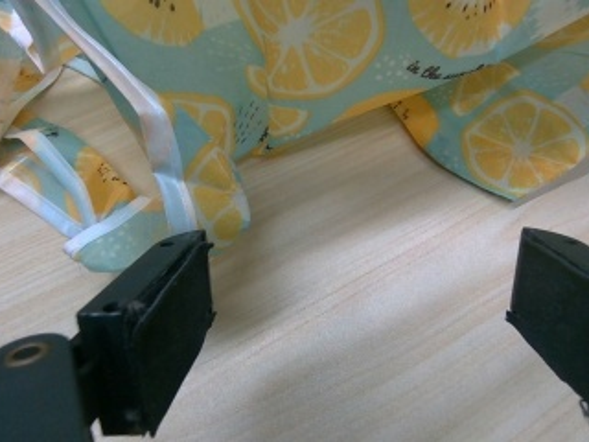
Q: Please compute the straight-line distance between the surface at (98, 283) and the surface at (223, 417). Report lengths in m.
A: 0.07
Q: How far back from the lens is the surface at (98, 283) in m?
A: 0.16
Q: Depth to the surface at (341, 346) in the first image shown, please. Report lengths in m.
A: 0.13
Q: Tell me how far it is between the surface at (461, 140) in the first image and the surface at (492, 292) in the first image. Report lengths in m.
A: 0.07
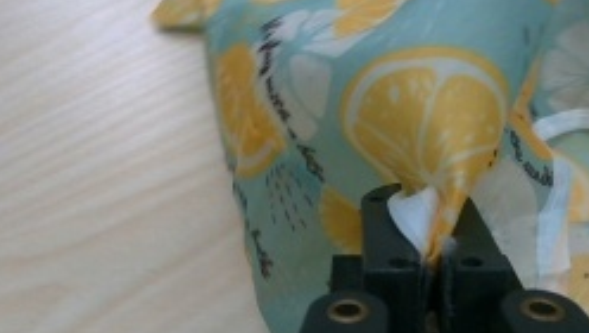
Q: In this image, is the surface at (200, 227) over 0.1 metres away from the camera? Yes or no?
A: yes
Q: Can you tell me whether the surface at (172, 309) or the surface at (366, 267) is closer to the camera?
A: surface at (366, 267)
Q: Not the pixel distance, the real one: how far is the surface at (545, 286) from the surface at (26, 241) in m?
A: 0.17
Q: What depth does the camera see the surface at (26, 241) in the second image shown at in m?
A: 0.19
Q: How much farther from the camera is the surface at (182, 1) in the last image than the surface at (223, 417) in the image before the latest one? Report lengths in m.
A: 0.13
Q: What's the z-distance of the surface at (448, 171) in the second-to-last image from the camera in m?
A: 0.16
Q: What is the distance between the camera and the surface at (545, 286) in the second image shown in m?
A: 0.15
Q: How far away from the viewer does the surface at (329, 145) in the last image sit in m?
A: 0.12
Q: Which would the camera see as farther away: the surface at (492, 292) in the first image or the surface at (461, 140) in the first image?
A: surface at (461, 140) in the first image
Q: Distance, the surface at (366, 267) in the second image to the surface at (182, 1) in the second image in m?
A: 0.21
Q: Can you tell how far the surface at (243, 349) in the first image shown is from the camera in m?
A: 0.14
